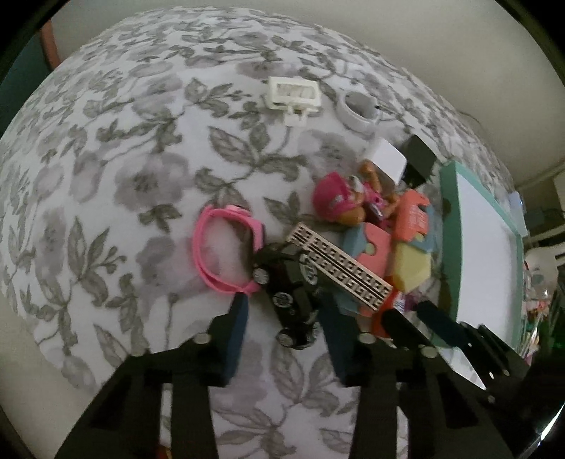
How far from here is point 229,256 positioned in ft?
0.50

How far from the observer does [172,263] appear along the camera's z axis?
0.468 feet

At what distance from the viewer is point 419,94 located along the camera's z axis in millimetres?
280

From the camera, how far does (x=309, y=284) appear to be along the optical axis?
0.410 ft

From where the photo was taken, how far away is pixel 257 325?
0.478 feet

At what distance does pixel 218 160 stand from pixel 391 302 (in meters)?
0.18

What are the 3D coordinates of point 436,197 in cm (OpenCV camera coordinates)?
(19.4, -5.6, 21.7)

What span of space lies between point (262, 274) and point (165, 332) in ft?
0.28

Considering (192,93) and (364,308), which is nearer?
(364,308)

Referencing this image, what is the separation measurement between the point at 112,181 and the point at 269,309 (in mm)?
174

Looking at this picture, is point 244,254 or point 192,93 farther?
point 192,93

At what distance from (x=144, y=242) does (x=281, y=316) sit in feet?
0.37

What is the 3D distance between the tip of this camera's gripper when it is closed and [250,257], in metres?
0.04

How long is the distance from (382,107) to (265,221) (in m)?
0.24

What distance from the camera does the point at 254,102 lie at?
0.19 metres

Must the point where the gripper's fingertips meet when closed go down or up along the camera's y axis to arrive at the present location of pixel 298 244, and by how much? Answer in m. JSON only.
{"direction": "up", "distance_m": 0.033}

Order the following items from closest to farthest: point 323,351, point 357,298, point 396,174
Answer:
1. point 357,298
2. point 323,351
3. point 396,174

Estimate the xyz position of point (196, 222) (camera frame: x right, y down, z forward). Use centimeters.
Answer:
(-6.3, -1.5, 15.3)

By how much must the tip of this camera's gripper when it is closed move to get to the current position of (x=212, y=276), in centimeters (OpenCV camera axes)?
(-4.5, -1.3, 0.6)

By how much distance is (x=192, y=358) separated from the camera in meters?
0.07

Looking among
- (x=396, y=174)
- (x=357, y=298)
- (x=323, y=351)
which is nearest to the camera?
(x=357, y=298)

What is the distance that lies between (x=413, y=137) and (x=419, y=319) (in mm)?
194

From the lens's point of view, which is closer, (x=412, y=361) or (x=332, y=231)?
(x=412, y=361)

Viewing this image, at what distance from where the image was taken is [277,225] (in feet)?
0.54

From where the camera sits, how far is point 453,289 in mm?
166

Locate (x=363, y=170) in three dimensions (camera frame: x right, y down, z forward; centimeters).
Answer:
(6.8, -6.0, 16.4)

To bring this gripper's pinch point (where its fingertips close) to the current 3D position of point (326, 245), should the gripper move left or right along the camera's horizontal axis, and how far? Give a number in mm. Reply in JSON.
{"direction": "right", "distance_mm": 30}
